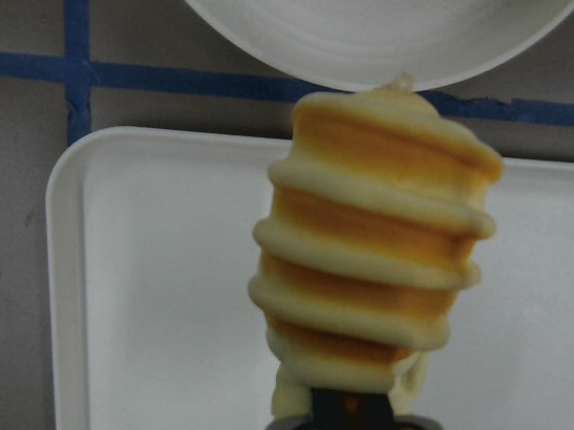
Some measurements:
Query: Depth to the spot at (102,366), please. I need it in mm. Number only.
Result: 237
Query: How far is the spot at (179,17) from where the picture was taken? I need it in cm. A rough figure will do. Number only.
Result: 20
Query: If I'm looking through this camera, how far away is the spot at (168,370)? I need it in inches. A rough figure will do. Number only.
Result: 9
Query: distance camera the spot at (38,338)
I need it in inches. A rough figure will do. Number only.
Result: 9
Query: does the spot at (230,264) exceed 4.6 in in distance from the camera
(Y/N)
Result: Y.
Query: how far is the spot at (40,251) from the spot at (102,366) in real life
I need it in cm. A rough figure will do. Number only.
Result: 6
